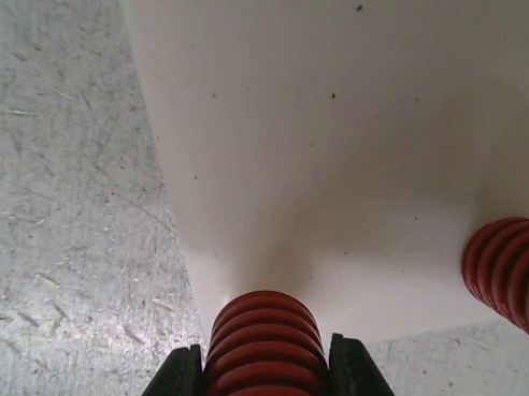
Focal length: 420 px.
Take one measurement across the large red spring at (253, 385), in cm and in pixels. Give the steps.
True span: about 2.4 cm
Opposite edges: (205, 385), (328, 385)
Span in the image = 328 - 205 = 123 px
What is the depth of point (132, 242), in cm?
14.5
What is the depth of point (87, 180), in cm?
14.0
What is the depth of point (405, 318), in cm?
14.7
